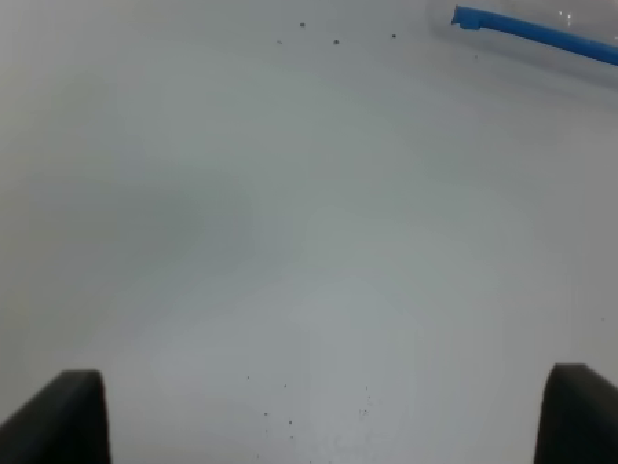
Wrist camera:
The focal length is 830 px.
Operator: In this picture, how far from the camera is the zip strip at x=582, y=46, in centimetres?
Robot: 46.7
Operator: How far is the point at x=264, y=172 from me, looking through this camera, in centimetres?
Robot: 41.9
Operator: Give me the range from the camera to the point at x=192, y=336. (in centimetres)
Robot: 37.6
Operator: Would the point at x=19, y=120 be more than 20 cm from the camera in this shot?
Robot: Yes
